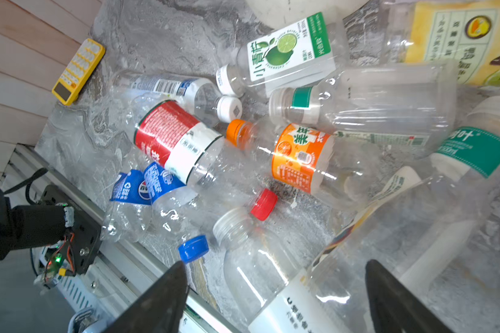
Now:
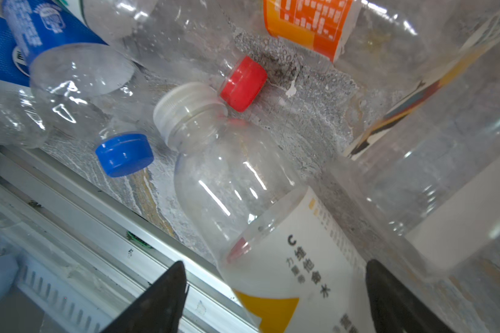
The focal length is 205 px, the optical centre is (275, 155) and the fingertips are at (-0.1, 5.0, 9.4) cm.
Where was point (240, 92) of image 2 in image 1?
[262, 210]
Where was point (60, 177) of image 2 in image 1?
[144, 259]
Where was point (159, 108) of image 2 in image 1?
[216, 225]
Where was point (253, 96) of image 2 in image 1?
[269, 211]
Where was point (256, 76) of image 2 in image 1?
[271, 200]
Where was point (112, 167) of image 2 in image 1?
[187, 258]
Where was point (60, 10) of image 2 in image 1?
[171, 171]
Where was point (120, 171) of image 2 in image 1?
[190, 260]
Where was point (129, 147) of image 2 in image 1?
[196, 244]
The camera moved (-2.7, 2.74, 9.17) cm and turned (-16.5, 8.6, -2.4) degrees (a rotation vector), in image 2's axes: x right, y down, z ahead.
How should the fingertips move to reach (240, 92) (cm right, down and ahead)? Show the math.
Same point in image 1: (262, 210)
Lens distortion: small, but non-square pixels can throw off triangulation
Depth ~ 12.6 cm
Right of the camera ~ -2.2 cm
Down from the camera ~ -3.6 cm
Offset = (right, down, depth) - fingertips = (-2.2, -3.6, 12.6) - (-0.1, 5.0, 9.4) = (-2.1, -8.6, 3.2) cm
Would the fingertips close on that exact spot? no
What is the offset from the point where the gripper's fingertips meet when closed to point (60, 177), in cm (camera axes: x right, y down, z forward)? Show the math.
Same point in image 1: (144, 259)
Lens distortion: small
Corrected for the turn = (144, 259) rotated by (16.5, -8.6, 2.4) degrees = (109, 194)
Parallax in x = 109 - 60 = 49 px
Pixels from centre = 109 - 275 = -166 px
Depth = (focal length * move right - pixels from centre * move ahead) / parallax = (205 * (-2.7) - (-166) * 9.17) / 49 = (-553.5 - (-1522.22)) / 49 = 968.72 / 49 = 19.8 cm
Right of the camera = (x - centre x) * depth / focal length = (60 - 275) * 19.8 / 205 = -20.8 cm
Down from the camera = (y - centre y) * depth / focal length = (177 - 155) * 19.8 / 205 = 2.1 cm
Offset = (right, down, depth) - fingertips = (-20.8, 2.1, 19.8) - (-0.1, 5.0, 9.4) = (-20.7, -2.9, 10.4) cm
Would the fingertips close on that exact spot? no
